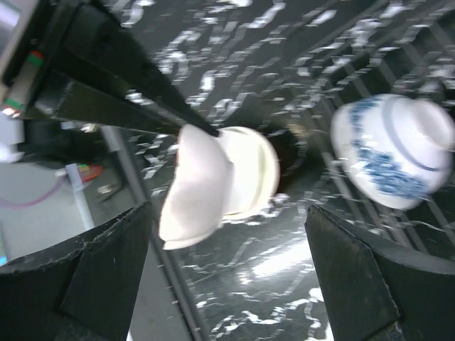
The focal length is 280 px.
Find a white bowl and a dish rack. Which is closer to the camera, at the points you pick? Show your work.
White bowl: pixel (392, 140), depth ≈ 23.0 cm
Dish rack: pixel (394, 47), depth ≈ 33.2 cm
Comparison: 23.0 < 33.2
Closer: white bowl
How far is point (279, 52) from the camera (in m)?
0.393
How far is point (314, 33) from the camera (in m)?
0.373
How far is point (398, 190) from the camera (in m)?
0.239
